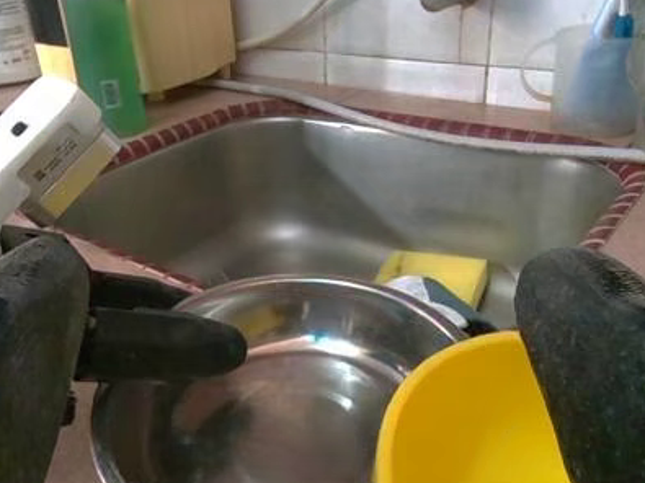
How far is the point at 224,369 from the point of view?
0.258 meters

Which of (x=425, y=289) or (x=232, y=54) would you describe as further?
(x=232, y=54)

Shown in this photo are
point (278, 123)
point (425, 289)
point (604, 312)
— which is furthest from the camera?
point (278, 123)

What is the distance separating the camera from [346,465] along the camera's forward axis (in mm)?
255

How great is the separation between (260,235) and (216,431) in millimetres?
471

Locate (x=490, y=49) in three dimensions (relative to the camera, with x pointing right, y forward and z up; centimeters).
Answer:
(15.9, 64.9, 18.5)

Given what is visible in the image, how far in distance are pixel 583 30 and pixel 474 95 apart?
0.144 meters

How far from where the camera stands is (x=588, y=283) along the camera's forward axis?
0.087m

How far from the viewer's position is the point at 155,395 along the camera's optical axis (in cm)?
26.3

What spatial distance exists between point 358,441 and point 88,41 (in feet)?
1.565

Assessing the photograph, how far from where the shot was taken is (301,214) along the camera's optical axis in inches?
28.72

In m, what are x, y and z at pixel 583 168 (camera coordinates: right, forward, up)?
(0.202, 0.537, 0.057)

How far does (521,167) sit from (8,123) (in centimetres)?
45.4

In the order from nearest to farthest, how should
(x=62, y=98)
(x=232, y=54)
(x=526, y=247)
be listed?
1. (x=62, y=98)
2. (x=526, y=247)
3. (x=232, y=54)

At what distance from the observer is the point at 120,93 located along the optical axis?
615mm

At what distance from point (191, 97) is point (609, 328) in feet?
2.336

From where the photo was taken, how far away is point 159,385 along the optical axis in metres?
0.267

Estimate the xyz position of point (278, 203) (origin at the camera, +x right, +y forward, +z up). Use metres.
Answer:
(-0.051, 0.730, 0.043)

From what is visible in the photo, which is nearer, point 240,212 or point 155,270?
point 155,270

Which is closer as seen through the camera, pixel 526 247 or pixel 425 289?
pixel 425 289

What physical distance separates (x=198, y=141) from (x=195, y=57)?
12.7cm

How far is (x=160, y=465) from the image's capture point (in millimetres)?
243

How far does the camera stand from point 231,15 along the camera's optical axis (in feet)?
2.551
